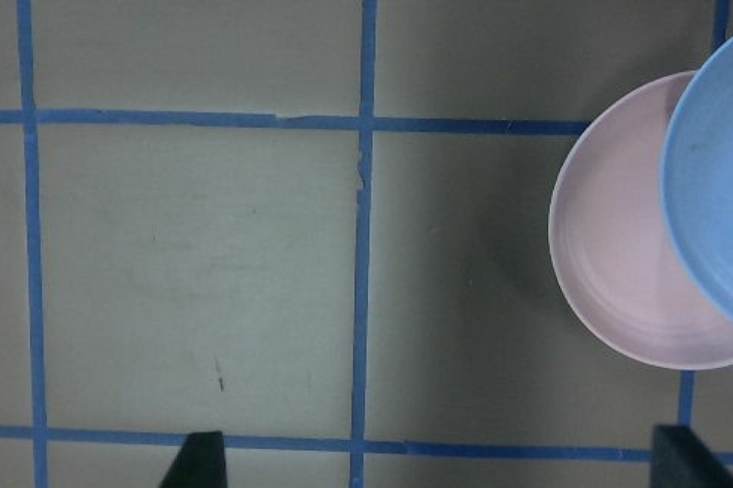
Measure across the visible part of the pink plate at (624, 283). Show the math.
Actual size ~ 18.5 cm
Opposite edges: (607, 110), (679, 368)
Size in the image = sqrt((679 - 607)**2 + (368 - 110)**2) = 268 px
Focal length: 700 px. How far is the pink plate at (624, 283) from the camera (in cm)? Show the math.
Distance from the camera = focal length * actual size / size in the image = 700 * 18.5 / 268 = 48.3 cm
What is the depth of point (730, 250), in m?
0.448
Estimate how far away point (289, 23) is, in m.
0.474
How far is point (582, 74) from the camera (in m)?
0.477
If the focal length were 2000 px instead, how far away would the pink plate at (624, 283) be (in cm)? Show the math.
Distance from the camera = focal length * actual size / size in the image = 2000 * 18.5 / 268 = 138.1 cm
